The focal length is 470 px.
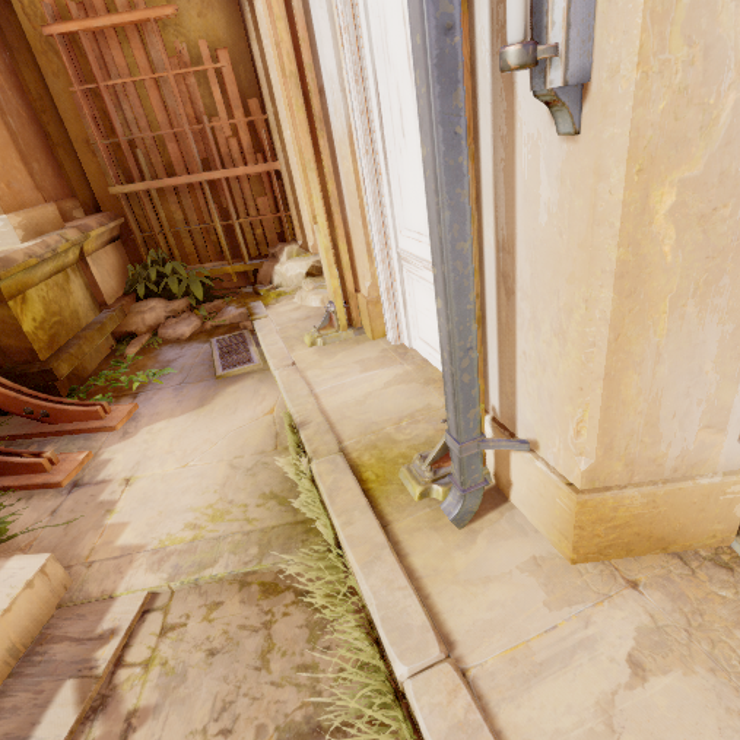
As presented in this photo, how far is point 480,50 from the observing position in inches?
67.8

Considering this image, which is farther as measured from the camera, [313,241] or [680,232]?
[313,241]

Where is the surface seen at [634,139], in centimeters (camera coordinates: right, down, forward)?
(73, -63, 129)

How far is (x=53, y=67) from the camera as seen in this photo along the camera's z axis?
5.84m

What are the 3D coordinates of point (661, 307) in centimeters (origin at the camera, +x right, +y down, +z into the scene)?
(97, -20, 151)

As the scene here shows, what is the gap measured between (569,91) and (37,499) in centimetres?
394

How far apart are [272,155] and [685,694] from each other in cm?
647

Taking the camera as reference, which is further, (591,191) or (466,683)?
(466,683)

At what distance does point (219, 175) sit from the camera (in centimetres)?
613

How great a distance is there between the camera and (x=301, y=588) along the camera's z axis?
237 centimetres

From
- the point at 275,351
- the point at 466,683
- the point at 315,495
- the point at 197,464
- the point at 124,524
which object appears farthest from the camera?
the point at 275,351

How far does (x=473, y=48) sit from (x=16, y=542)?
367 centimetres

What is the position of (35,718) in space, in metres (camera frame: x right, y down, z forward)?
(-1.42, 1.49, 1.99)

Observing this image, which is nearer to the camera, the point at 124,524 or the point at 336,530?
the point at 336,530

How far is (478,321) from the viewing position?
220 cm

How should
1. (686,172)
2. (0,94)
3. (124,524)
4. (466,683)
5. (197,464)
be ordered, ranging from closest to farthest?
(686,172)
(466,683)
(124,524)
(197,464)
(0,94)

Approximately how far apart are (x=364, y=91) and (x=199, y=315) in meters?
3.80

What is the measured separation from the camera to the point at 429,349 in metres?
3.94

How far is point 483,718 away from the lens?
5.03 feet

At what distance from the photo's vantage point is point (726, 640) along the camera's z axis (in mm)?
1624

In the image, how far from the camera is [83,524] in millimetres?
3057

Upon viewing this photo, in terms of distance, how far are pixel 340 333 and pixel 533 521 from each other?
2.90 m

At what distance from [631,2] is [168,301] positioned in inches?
245
